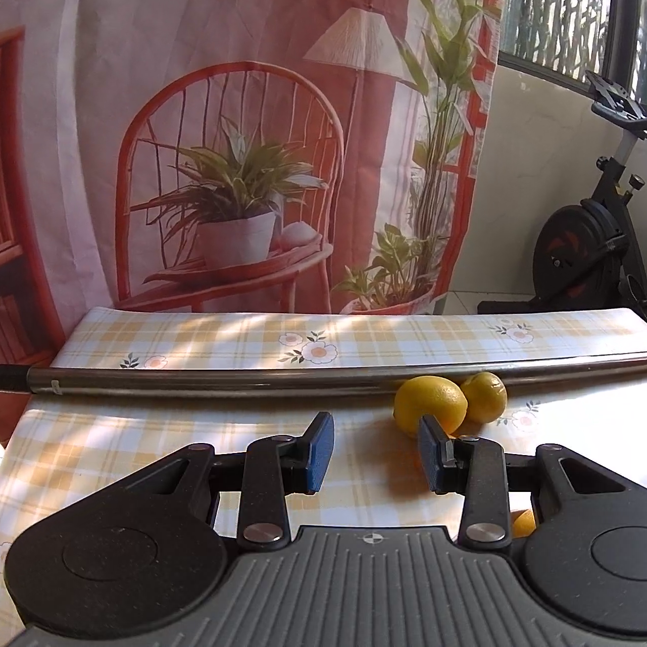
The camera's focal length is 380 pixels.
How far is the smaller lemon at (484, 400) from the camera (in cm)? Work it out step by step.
Physical size ≈ 4.8 cm
Edge pixels: (480, 372), (489, 423)
Size in pixels = √((489 − 480)² + (423 − 372)²) = 52 px
Distance = focal length × physical size ÷ size in pixels = 380 × 4.8 ÷ 52 = 35.1 cm
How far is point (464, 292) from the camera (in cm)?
160.2
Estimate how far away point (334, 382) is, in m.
0.338
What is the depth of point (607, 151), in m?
1.279
